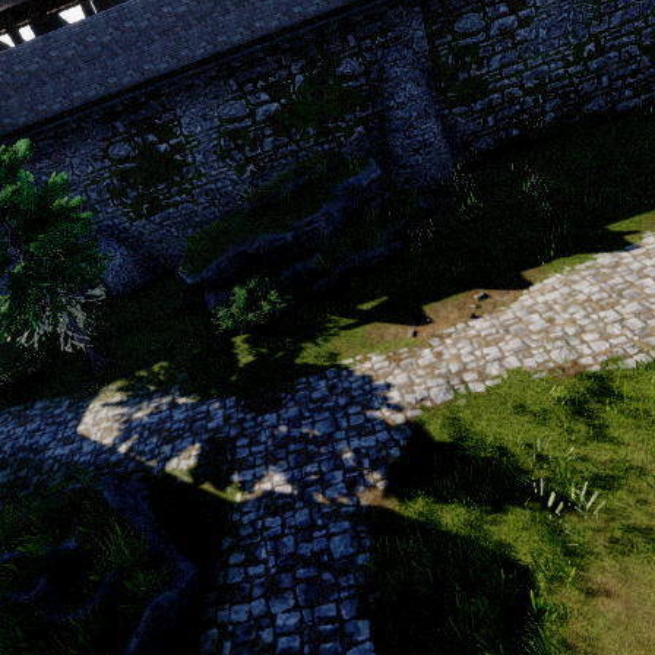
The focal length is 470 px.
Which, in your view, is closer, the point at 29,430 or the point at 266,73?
the point at 29,430

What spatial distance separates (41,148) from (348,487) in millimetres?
18252

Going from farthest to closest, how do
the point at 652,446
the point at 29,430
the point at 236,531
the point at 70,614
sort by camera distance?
the point at 29,430, the point at 236,531, the point at 652,446, the point at 70,614

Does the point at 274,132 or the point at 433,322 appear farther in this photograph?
the point at 274,132

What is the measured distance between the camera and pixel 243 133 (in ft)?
62.0

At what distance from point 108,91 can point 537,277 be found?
54.5 ft

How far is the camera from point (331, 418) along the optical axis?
1121cm

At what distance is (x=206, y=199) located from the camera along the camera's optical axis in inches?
800

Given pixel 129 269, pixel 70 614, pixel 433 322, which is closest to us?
pixel 70 614

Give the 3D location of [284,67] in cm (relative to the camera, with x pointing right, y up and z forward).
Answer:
(-175, 1042, 1764)

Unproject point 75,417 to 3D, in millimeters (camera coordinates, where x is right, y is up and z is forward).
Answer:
(-7706, -2669, 14224)

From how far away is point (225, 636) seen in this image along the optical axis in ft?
26.2

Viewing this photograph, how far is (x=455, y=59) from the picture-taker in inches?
722

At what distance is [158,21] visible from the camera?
51.6 ft

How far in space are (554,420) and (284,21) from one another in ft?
52.4

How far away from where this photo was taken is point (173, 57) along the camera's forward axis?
16464 mm

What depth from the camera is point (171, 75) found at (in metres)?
16.9

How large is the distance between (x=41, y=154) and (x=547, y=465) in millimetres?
20609

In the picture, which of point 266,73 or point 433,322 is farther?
point 266,73

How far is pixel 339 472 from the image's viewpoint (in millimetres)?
10019

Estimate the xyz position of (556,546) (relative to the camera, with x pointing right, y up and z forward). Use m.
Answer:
(3.50, -3.31, 7.84)

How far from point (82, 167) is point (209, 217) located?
5.68m

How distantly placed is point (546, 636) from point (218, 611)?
5.02 metres
